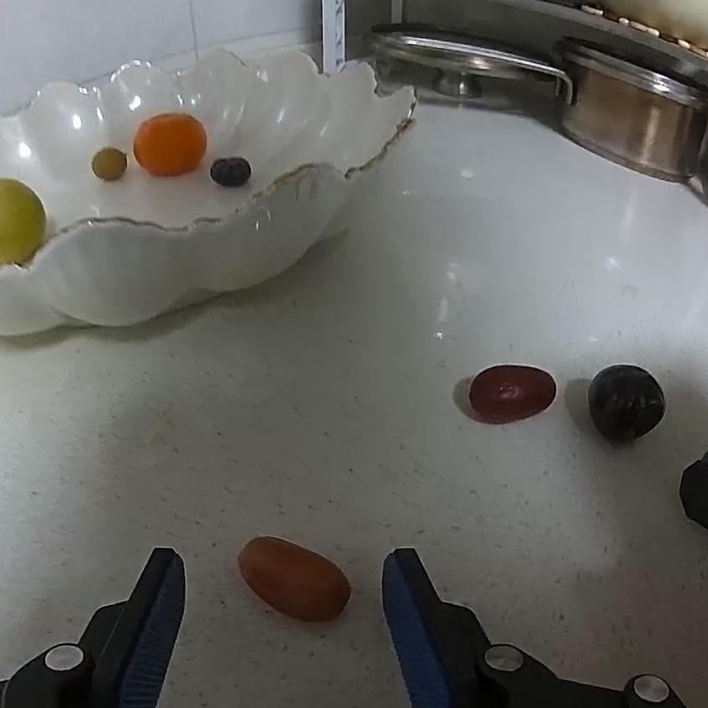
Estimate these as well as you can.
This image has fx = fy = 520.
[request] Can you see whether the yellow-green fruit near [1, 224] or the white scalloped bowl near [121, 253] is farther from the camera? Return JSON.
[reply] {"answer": "yellow-green fruit"}
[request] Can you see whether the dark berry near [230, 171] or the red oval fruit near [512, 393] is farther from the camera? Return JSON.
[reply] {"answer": "dark berry"}
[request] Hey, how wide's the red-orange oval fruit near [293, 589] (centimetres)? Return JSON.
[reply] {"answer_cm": 1.7}
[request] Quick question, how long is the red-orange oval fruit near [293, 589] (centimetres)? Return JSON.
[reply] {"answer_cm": 3.0}
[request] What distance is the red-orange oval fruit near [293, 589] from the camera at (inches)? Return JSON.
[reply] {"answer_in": 4.8}
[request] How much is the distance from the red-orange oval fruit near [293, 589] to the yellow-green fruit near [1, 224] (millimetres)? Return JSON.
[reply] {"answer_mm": 213}
